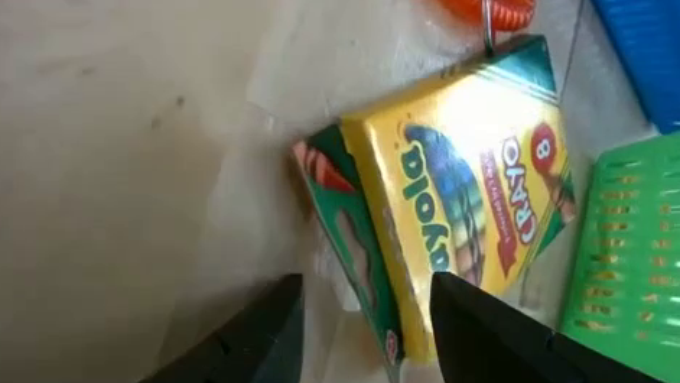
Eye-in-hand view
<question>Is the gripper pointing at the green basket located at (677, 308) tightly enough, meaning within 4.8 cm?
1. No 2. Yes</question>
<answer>1</answer>
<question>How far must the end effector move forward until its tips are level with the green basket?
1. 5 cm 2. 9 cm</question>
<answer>1</answer>
